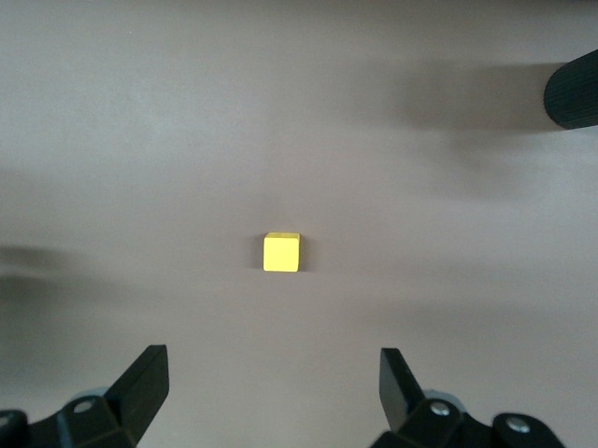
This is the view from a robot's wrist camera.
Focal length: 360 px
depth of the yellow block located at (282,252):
20.4 inches
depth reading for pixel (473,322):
22.7 inches
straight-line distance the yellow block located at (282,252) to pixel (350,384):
10.4 inches
